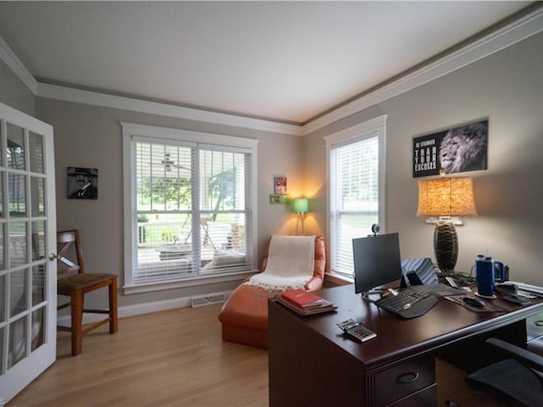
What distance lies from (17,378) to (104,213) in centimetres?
162

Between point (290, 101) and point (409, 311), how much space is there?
275 centimetres

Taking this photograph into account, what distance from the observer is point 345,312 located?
51.9 inches

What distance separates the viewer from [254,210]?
3772 millimetres

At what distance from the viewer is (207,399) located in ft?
5.67

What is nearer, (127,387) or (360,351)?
(360,351)

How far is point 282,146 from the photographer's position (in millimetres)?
4032

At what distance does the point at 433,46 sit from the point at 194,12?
76.9 inches

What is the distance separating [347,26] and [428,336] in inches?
81.2

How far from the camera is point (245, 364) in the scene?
84.0 inches

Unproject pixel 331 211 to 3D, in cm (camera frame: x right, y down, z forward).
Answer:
(84, 11, 362)

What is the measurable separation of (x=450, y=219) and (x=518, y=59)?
4.03ft

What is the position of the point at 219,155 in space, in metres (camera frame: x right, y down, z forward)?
(-0.73, -0.67, 3.59)

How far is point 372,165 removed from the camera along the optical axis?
119 inches

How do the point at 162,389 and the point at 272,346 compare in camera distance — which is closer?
the point at 272,346

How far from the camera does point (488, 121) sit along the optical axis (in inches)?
79.0

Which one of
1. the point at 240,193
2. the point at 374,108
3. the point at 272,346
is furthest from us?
the point at 240,193

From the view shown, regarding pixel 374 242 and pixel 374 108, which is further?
pixel 374 108

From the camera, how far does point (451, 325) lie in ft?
3.79

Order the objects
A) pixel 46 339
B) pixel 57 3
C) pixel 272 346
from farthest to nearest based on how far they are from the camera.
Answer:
pixel 46 339 → pixel 57 3 → pixel 272 346

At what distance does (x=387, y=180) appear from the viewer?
9.22 feet

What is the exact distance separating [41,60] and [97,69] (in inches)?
17.1

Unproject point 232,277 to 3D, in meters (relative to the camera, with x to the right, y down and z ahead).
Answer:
(-0.55, 1.05, 3.65)
